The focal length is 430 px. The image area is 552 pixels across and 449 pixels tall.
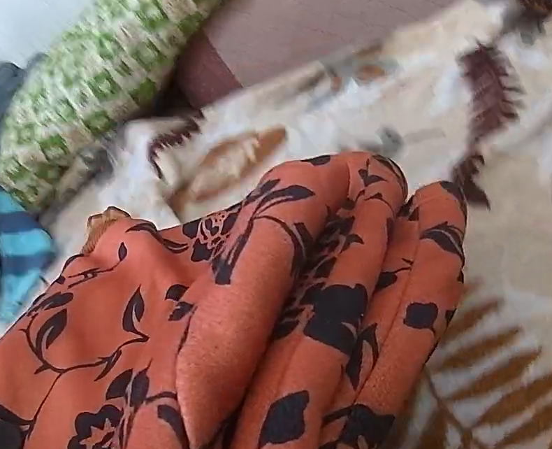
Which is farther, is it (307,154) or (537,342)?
(307,154)

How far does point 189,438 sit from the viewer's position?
0.243ft

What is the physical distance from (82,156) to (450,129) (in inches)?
19.18

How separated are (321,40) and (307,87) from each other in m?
0.107

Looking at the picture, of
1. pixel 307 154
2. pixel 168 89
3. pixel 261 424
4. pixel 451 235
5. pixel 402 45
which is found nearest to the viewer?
pixel 261 424

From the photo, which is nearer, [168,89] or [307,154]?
[307,154]

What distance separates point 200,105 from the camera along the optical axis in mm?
643

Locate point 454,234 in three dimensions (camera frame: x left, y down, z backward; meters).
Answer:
(-0.054, 0.000, -0.124)

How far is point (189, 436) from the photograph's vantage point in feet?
0.244

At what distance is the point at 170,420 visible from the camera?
7.5cm

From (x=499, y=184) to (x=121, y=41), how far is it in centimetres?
46.8

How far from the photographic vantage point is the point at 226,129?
51.7 centimetres

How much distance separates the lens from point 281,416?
78mm

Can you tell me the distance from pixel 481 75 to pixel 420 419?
1.011 ft

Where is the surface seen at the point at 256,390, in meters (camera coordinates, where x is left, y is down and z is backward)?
(0.003, 0.034, -0.085)

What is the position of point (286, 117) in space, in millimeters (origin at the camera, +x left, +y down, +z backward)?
(-15, -117, -464)

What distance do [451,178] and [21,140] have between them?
57.0 cm

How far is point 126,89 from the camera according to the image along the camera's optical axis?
54.5 cm

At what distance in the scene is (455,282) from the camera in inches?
4.52

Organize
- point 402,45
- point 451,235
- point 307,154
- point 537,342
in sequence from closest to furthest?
point 451,235 → point 537,342 → point 307,154 → point 402,45

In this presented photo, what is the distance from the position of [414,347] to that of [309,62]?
525mm

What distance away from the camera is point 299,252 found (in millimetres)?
104

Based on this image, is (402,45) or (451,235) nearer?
(451,235)
